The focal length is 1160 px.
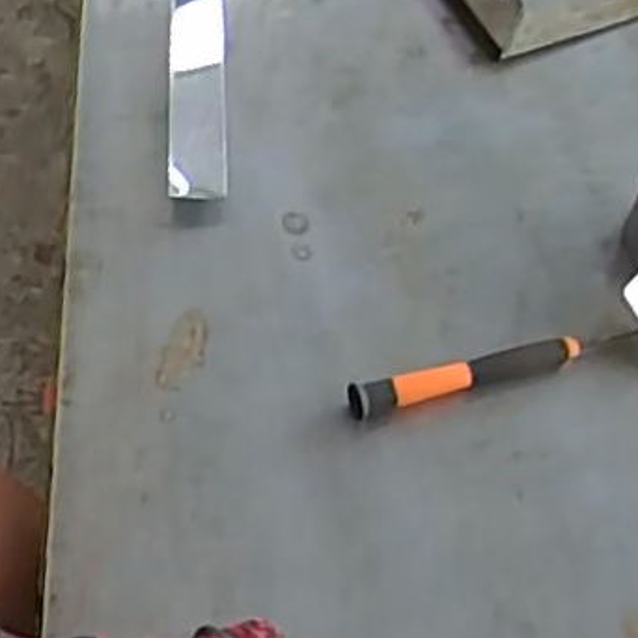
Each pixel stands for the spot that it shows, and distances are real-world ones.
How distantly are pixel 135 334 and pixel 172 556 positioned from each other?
101 mm

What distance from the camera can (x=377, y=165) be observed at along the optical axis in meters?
0.545

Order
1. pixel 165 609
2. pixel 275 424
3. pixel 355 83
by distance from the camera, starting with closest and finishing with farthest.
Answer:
pixel 165 609 → pixel 275 424 → pixel 355 83

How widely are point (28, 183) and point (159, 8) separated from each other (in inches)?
37.22

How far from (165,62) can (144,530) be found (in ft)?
0.811

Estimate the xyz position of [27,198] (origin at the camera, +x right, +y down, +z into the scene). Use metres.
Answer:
(-0.378, -0.156, 1.483)

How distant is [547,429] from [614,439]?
0.027 meters

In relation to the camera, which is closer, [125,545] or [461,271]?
[125,545]

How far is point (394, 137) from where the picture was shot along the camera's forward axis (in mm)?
555

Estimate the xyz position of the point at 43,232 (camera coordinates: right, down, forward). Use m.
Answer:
(-0.350, -0.110, 1.457)

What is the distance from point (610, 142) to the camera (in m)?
0.558

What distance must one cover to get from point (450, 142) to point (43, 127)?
1.078m

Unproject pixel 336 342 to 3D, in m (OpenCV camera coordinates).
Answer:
(0.007, 0.010, 0.486)

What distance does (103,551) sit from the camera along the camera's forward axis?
1.424 ft

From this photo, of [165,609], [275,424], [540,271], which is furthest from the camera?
[540,271]

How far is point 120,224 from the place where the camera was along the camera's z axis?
1.707 feet

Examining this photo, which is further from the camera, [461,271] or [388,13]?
[388,13]

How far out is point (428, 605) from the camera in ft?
1.407

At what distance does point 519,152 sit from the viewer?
553 mm

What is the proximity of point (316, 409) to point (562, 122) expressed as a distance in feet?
0.649

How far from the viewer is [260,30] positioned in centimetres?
58.9

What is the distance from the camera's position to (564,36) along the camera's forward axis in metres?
0.593

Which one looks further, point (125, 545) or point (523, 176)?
point (523, 176)
